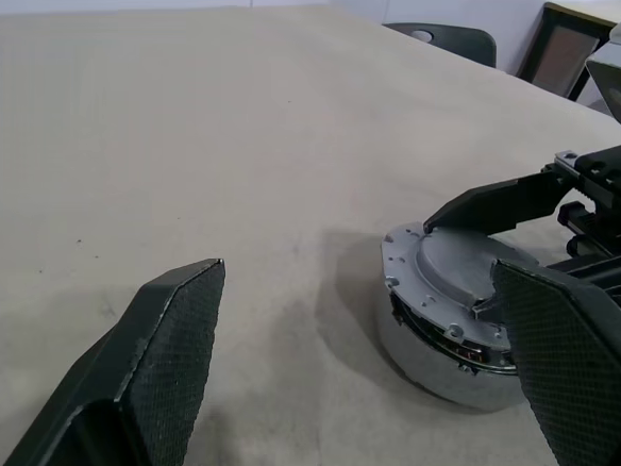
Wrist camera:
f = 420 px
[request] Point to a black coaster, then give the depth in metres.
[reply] Not in view
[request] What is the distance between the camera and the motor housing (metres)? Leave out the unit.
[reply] 0.162
